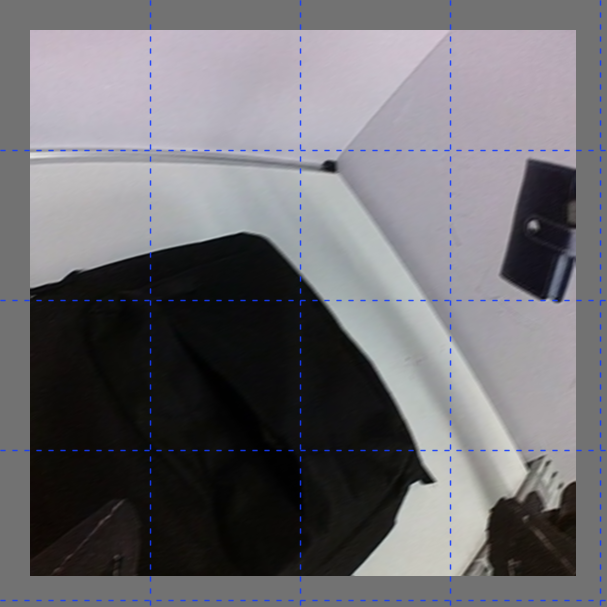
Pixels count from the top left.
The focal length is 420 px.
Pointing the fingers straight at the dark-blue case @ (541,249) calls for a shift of 16.8 centimeters to the right and 1.0 centimeters up.
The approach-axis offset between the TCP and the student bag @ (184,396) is 14.3 centimeters.
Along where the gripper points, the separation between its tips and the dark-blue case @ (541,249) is 21.4 centimeters.
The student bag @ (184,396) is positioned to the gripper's left.
